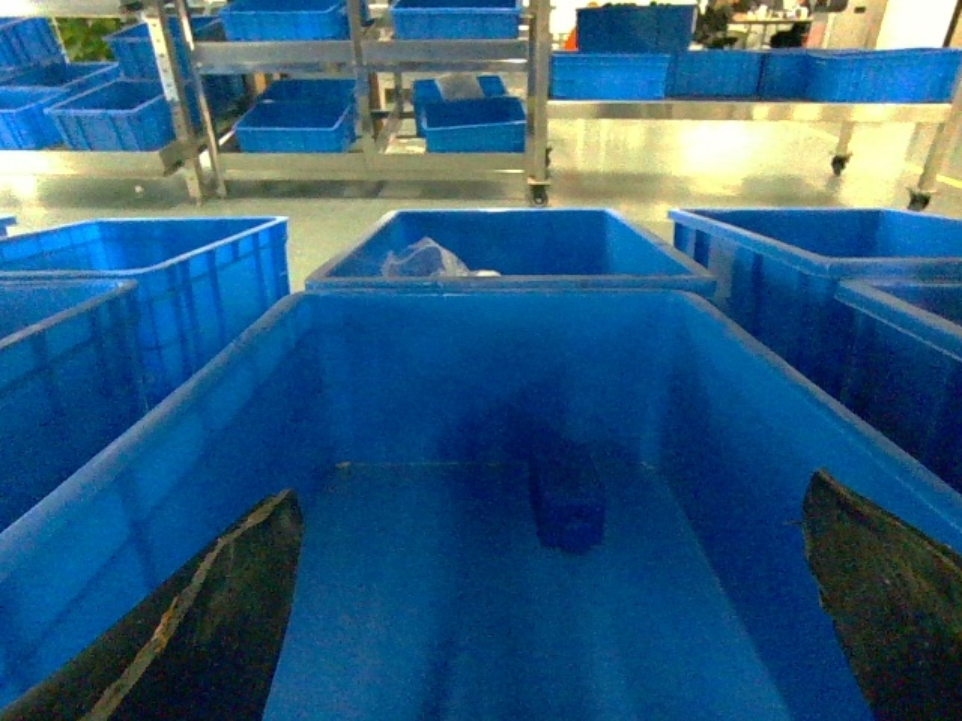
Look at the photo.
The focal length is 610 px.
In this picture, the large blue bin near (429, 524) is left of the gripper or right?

The answer is left.

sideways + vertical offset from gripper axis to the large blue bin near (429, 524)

Move the gripper 5.7 centimeters to the left and 26.2 centimeters down.

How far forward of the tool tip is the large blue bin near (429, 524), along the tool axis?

26.4 centimeters more.

